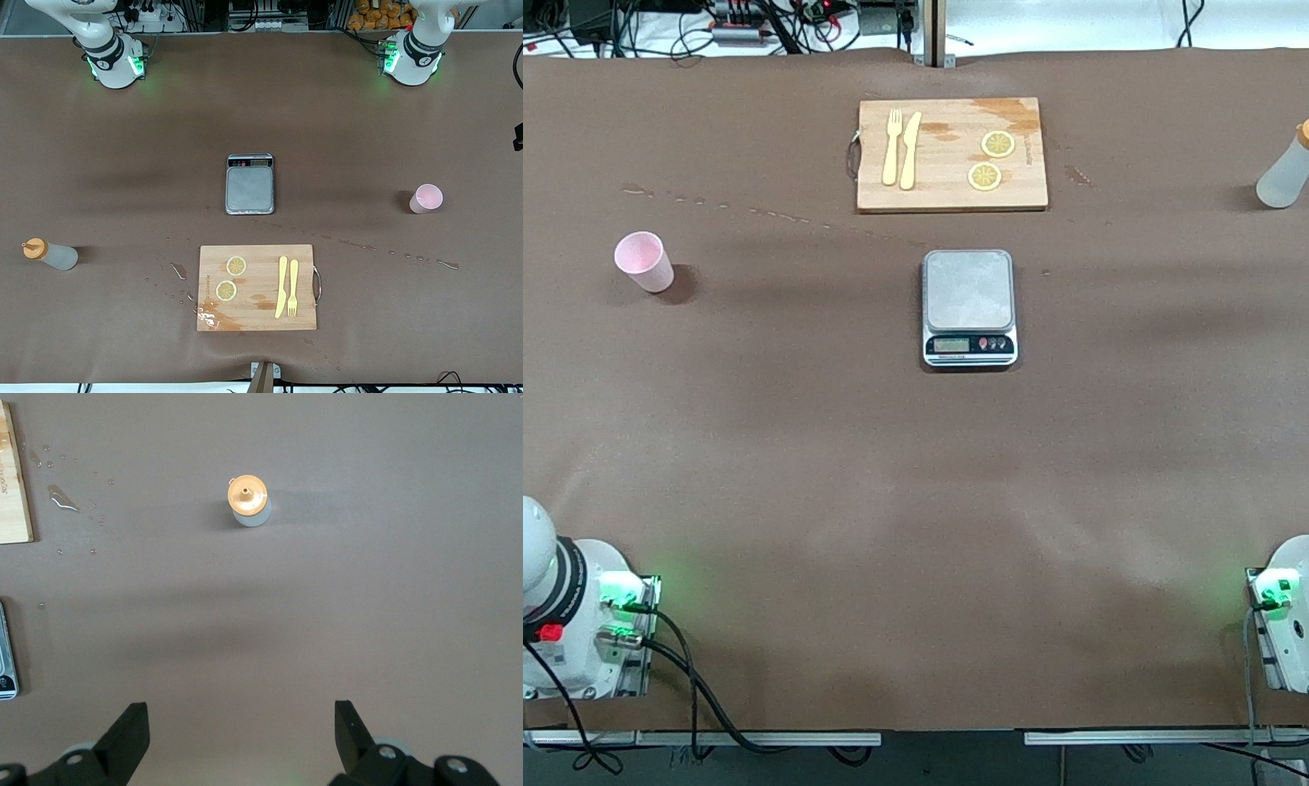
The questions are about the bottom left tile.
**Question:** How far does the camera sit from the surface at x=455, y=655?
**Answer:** 60.7 cm

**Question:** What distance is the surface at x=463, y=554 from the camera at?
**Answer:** 57.5 cm

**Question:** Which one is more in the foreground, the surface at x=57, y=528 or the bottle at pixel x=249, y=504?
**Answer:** the bottle at pixel x=249, y=504

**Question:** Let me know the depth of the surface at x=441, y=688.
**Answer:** 61.9 cm

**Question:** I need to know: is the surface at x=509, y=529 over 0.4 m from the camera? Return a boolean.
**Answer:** true

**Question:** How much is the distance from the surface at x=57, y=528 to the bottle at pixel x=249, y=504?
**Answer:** 40.1 cm

